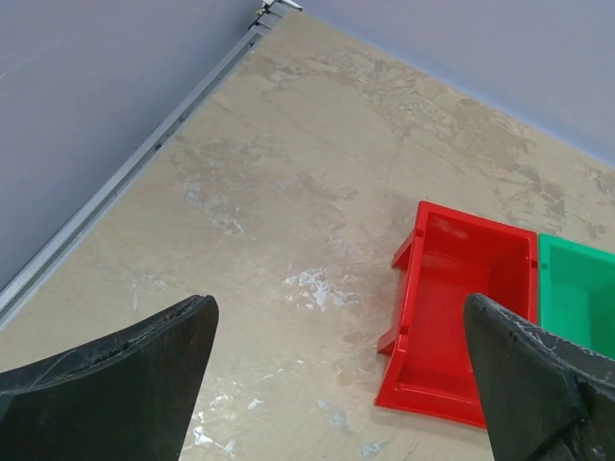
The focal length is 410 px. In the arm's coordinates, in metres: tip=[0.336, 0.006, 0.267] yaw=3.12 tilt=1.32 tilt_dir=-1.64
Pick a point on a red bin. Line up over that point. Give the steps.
Red bin: pixel (465, 254)
Where the gripper would land: (292, 390)
Offset right in the image ≈ 0.168 m
Offset up in the image ≈ 0.135 m
Image right, in the arm's axes = (cos(yaw), sin(yaw)) = (cos(3.12), sin(3.12)) = (-1.000, 0.022)
Image up, in the arm's axes = (-sin(yaw), cos(yaw)) = (-0.022, -1.000)
Move = offset right · image right + offset up · image up = 0.168 · (-1.000, 0.022) + 0.135 · (-0.022, -1.000) = (-0.171, -0.131) m
New position = tip + move = (0.336, 0.006) + (-0.171, -0.131) = (0.165, -0.125) m
Distance to move = √((-0.171)² + (-0.131)²) = 0.215 m
Lined up to begin with (within 0.02 m)? 0.215 ≥ 0.02, so no
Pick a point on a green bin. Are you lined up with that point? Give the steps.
Green bin: pixel (598, 307)
Where the gripper would land: (292, 390)
Offset right in the image ≈ 0.319 m
Offset up in the image ≈ 0.089 m
Image right, in the arm's axes = (cos(yaw), sin(yaw)) = (cos(3.12), sin(3.12)) = (-1.000, 0.022)
Image up, in the arm's axes = (-sin(yaw), cos(yaw)) = (-0.022, -1.000)
Move = offset right · image right + offset up · image up = 0.319 · (-1.000, 0.022) + 0.089 · (-0.022, -1.000) = (-0.321, -0.082) m
New position = tip + move = (0.336, 0.006) + (-0.321, -0.082) = (0.015, -0.076) m
Distance to move = √((-0.321)² + (-0.082)²) = 0.331 m
Lined up (within 0.02 m)? 0.331 ≥ 0.02, so no
